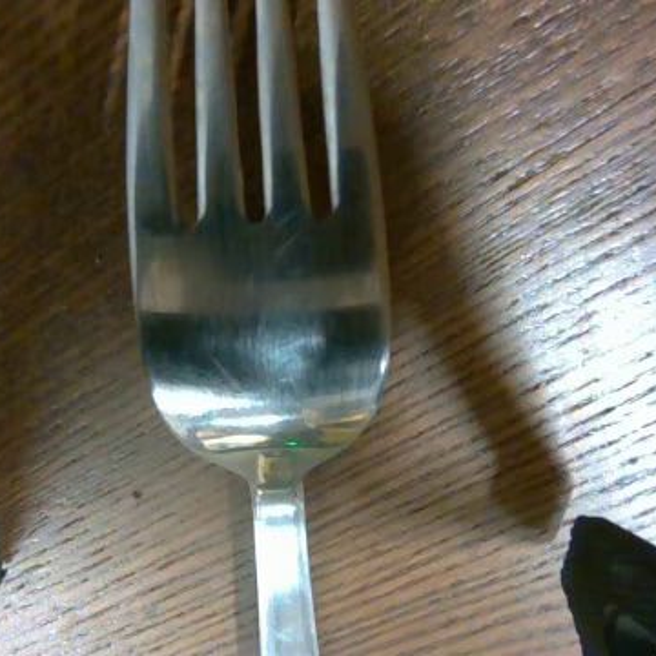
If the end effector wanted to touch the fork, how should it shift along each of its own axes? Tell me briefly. Approximately 0 cm left, 5 cm up and 1 cm back.
